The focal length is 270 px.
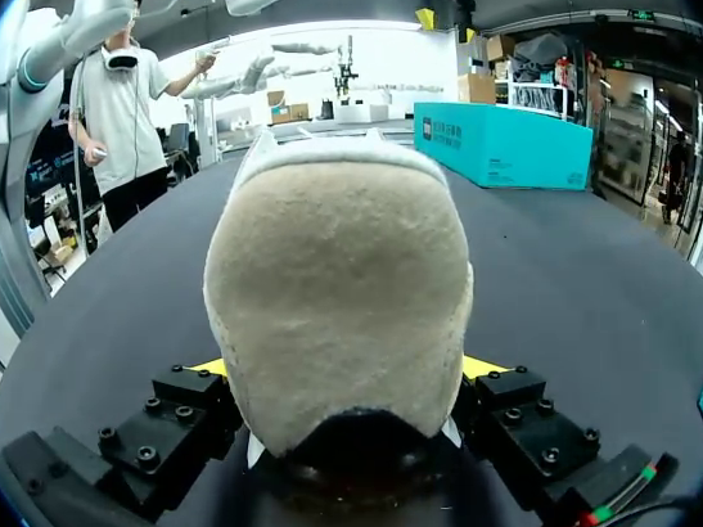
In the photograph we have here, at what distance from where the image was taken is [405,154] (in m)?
0.061

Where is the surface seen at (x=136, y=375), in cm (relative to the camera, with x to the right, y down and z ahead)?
(-14.5, 7.8, 12.8)

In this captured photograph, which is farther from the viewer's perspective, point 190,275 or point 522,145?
point 522,145

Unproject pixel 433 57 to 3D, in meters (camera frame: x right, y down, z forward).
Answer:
(1.438, -3.568, 3.521)

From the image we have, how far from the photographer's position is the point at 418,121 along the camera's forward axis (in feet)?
2.028

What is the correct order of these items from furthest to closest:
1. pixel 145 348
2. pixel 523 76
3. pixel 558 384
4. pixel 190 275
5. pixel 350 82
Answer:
pixel 523 76 > pixel 350 82 > pixel 190 275 > pixel 145 348 > pixel 558 384

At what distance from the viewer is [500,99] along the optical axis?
3284mm

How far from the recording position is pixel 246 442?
0.100m

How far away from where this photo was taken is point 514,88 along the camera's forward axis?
270.3 centimetres

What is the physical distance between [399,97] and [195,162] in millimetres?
3004

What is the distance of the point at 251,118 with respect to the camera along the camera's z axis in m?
3.848

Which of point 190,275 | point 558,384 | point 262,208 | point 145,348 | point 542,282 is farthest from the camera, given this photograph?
point 190,275

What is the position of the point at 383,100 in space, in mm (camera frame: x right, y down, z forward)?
(472, -2367, 3411)

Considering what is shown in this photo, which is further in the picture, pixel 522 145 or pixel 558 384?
pixel 522 145

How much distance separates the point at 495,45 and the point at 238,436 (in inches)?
207.04

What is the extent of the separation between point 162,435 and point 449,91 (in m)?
4.623

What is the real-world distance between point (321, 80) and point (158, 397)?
15.071ft

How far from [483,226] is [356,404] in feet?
0.908

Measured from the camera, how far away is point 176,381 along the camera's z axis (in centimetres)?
6.9

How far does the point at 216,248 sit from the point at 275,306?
0.021m

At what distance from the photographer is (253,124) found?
3.885 metres

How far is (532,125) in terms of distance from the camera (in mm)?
333

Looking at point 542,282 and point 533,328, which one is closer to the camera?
point 533,328
